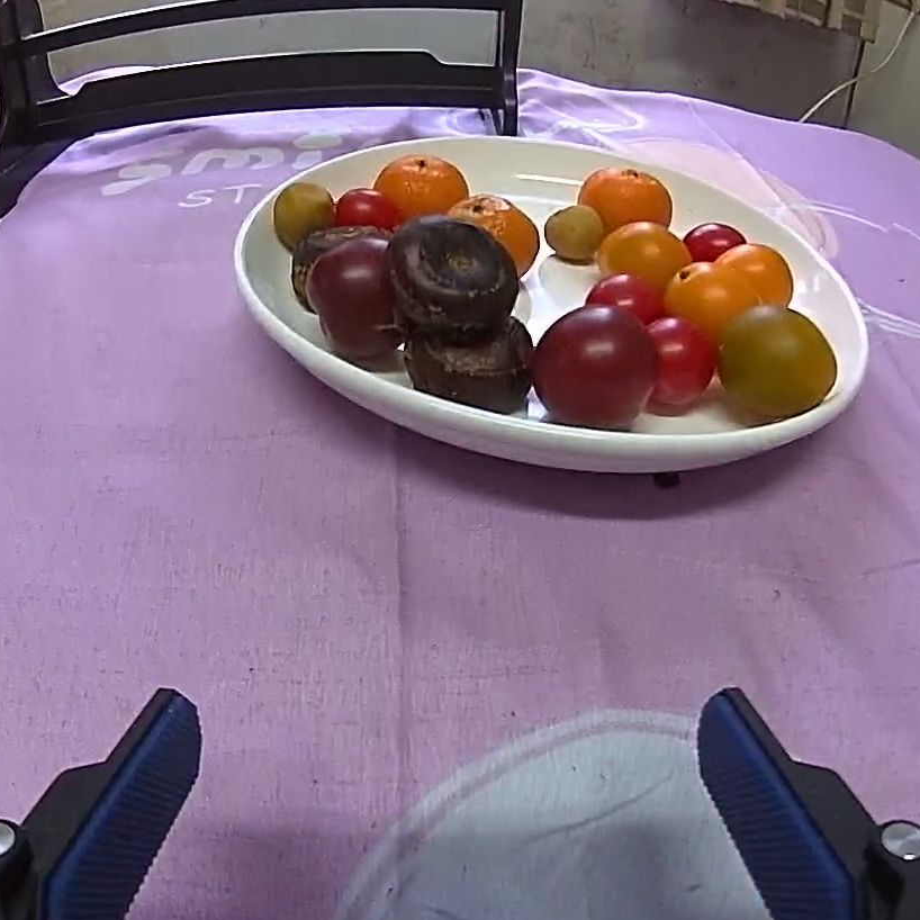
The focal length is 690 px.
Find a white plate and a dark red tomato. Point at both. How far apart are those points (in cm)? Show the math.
White plate: pixel (534, 173), depth ≈ 33.6 cm
Dark red tomato: pixel (597, 355), depth ≈ 19.4 cm
Gap across the image ≈ 13.6 cm
Depth gap = 33.6 - 19.4 = 14.2 cm
Distance = √(gap across the image² + depth gap²) = √(13.6² + 14.2²) = 19.7 cm
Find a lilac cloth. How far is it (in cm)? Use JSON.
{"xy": [16, 478], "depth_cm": 20.2}
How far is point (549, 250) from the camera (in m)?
0.30
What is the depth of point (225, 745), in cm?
15.3
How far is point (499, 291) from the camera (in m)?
0.20
